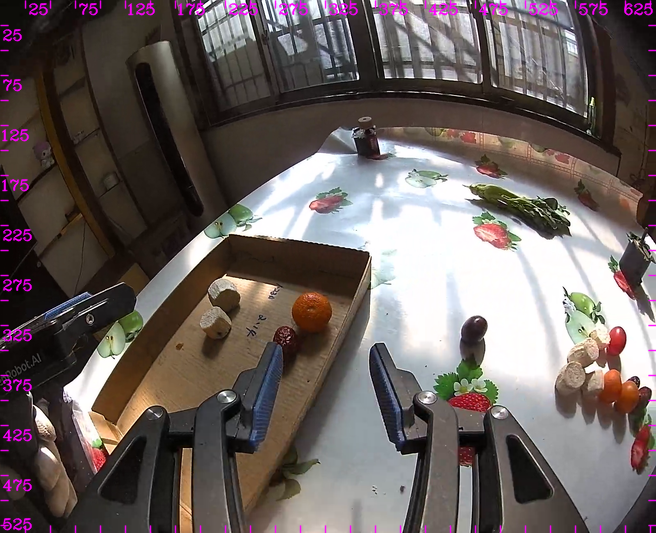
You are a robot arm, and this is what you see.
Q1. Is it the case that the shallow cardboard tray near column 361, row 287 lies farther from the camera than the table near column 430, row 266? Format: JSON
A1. {"result": false}

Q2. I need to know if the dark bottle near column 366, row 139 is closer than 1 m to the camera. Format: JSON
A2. {"result": true}

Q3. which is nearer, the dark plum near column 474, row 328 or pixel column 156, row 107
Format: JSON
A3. {"result": "dark plum near column 474, row 328"}

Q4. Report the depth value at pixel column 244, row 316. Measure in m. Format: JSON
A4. {"result_m": 0.26}

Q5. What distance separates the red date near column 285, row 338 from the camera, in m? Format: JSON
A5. {"result_m": 0.21}

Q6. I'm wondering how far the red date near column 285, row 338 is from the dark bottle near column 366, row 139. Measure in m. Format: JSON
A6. {"result_m": 0.51}

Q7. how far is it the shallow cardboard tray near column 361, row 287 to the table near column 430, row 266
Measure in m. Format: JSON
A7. {"result_m": 0.10}

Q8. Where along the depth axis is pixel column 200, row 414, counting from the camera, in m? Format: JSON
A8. {"result_m": 0.06}

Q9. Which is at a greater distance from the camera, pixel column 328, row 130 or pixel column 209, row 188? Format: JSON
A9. {"result": "pixel column 209, row 188"}

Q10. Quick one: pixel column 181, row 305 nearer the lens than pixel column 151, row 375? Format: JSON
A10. {"result": false}

